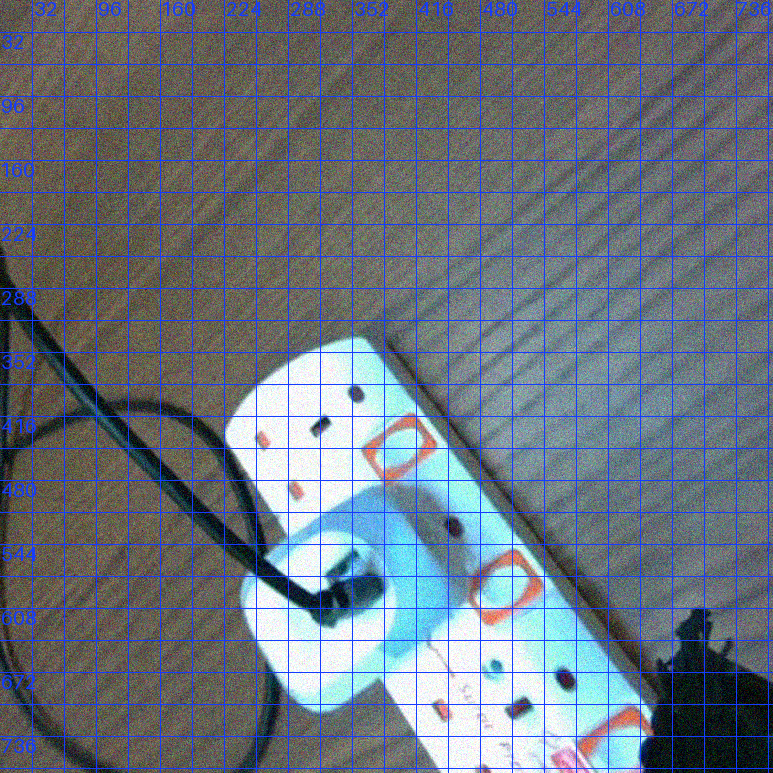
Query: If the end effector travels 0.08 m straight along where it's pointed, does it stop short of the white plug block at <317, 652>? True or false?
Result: true
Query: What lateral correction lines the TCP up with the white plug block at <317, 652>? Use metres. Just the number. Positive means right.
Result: 0.003
